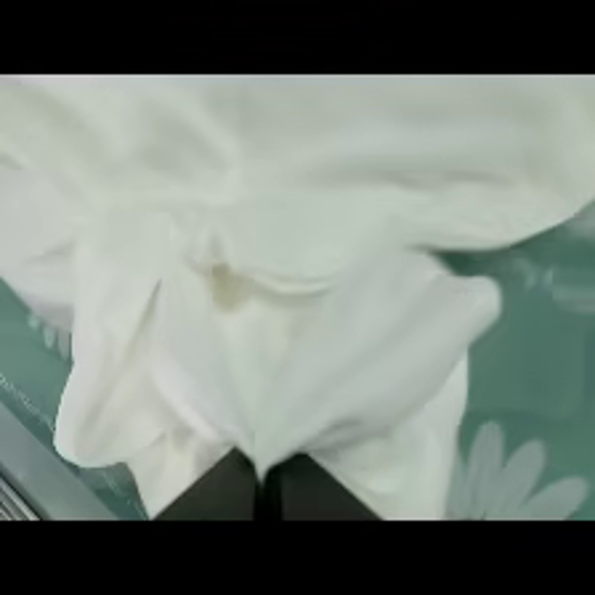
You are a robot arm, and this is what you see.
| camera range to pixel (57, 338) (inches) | 17.8 |
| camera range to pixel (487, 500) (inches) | 10.5 |
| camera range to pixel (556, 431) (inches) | 9.5 |
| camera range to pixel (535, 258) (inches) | 9.3 |
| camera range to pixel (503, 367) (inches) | 9.8 |
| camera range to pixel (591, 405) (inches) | 9.1 |
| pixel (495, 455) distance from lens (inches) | 10.1 |
